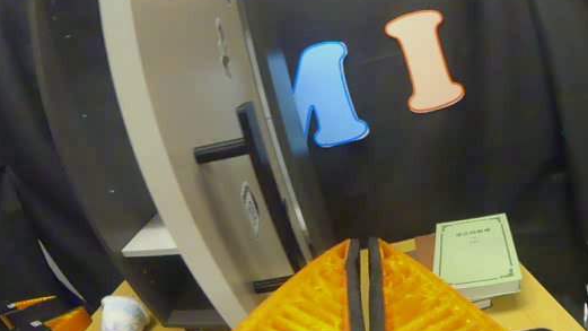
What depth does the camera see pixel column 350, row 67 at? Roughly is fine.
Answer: Roughly 859 mm.
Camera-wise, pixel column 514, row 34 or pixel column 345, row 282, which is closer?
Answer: Pixel column 345, row 282.
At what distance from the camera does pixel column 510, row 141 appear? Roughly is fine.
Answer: Roughly 855 mm.
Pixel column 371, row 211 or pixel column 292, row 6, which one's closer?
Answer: Pixel column 292, row 6.
